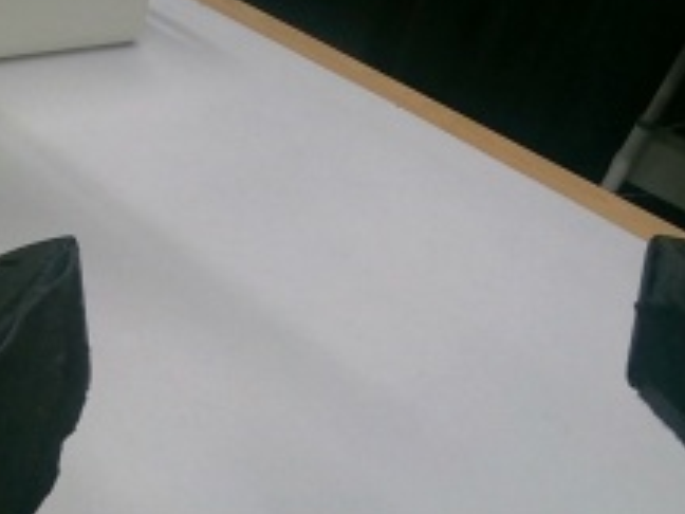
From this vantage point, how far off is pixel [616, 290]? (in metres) 0.376 m
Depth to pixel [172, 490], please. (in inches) 8.0 in
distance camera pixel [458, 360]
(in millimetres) 291 mm
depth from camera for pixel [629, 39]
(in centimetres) 169.0 cm
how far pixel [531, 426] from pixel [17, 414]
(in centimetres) 23.2 cm
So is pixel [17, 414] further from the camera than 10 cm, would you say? no
